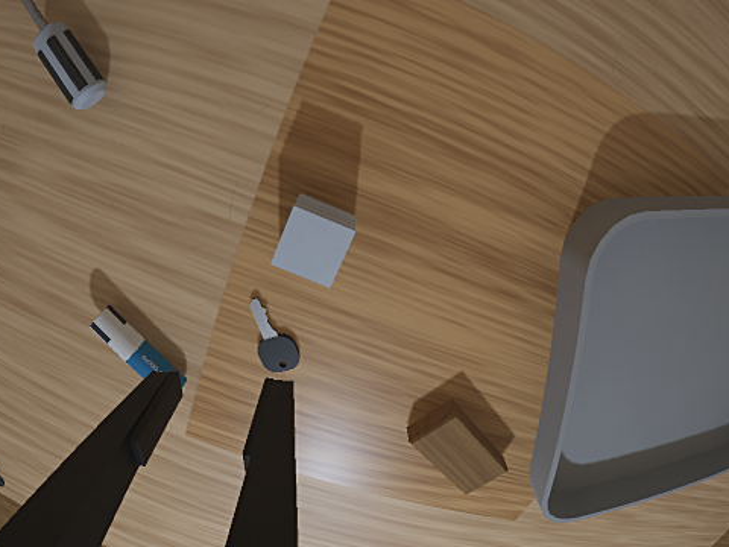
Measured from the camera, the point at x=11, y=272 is 23.1 cm away.
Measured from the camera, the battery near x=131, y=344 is 23.4 cm away.
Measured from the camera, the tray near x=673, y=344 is 26.2 cm away.
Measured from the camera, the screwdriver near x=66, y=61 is 17.1 cm away.
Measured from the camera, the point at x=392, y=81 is 20.4 cm away.
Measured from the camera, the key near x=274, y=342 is 24.8 cm away.
